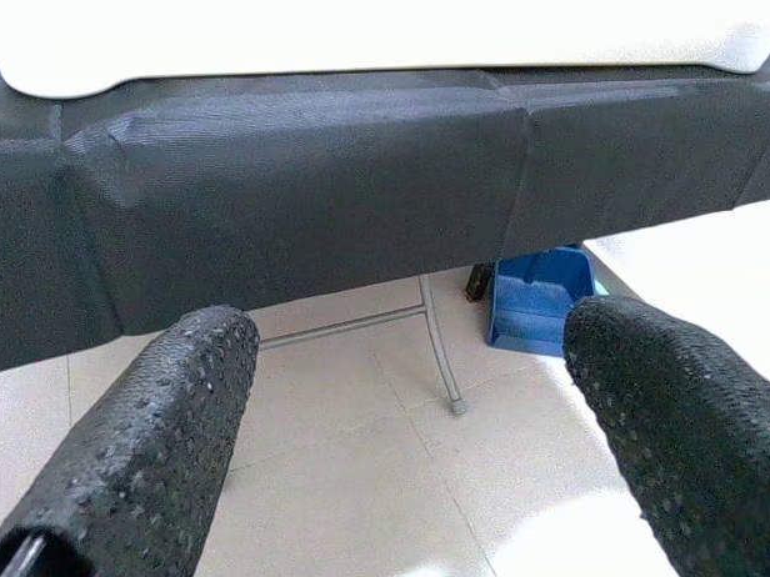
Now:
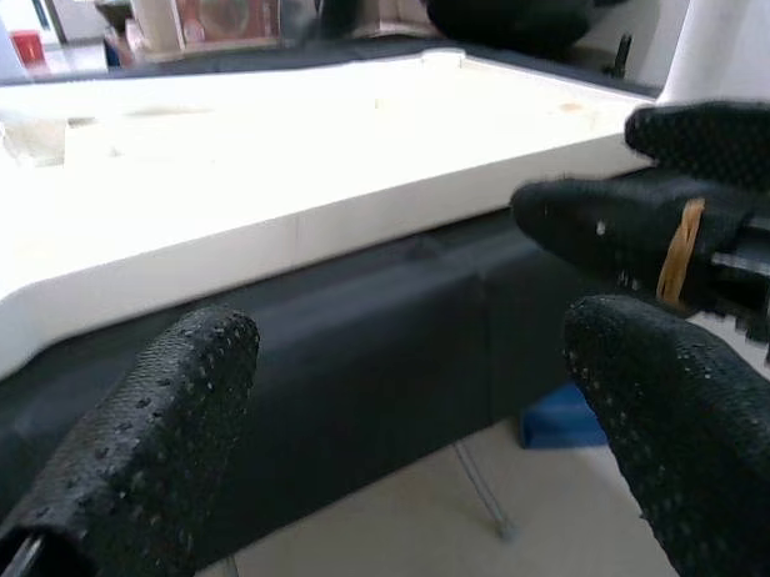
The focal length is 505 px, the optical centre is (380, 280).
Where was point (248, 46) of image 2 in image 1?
out of view
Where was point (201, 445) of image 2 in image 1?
on the gripper
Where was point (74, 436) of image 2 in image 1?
on the gripper
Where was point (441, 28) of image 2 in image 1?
out of view
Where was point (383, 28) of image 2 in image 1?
out of view
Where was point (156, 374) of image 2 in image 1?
on the gripper
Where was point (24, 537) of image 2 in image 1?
on the gripper
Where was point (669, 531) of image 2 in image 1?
on the gripper
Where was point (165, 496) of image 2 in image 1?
on the gripper
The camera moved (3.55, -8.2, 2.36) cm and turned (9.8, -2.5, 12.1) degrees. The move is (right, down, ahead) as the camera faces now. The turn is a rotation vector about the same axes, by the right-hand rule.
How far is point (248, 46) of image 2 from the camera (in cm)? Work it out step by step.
In image 1: out of view, so can't triangulate
Depth ≈ 96.7 cm
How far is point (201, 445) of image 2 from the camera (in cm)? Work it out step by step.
In image 1: it moves with the camera, so can't triangulate
Depth ≈ 7.2 cm
